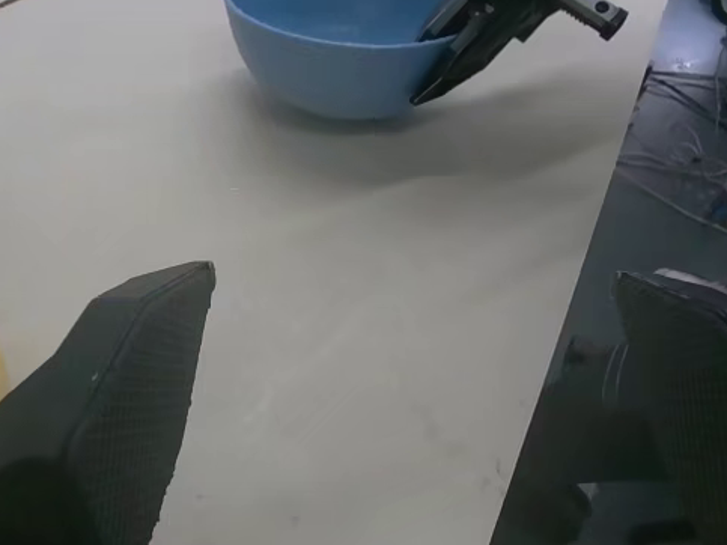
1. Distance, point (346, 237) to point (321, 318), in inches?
Approximately 1.9 inches.
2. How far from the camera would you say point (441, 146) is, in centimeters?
It's about 33.2 centimeters away.
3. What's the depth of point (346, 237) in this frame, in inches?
Looks like 11.1 inches.
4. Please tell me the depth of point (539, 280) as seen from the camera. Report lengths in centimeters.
The depth is 27.4 centimeters.
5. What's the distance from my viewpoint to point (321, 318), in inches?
Roughly 9.8 inches.
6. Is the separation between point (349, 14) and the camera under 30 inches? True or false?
true
